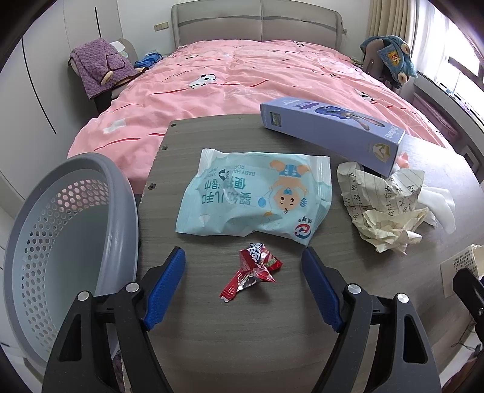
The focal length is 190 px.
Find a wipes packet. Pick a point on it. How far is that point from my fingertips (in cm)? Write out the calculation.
Where the fingertips would meet: pixel (242, 255), depth: about 13.1 cm
Wipes packet: pixel (237, 194), depth: about 11.8 cm
Ahead = object depth - fingertip depth = 11.8 - 13.1 = -1.3 cm
Right of the fingertips: about -0.3 cm
Down from the fingertips: about -4.2 cm
Straight-line distance = sqrt(ahead^2 + right^2 + down^2) = sqrt((-1.3)^2 + (-0.3)^2 + (-4.2)^2) = 4.4 cm
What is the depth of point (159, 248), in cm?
12.9
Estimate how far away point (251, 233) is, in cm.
13.5
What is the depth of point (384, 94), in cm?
44.9
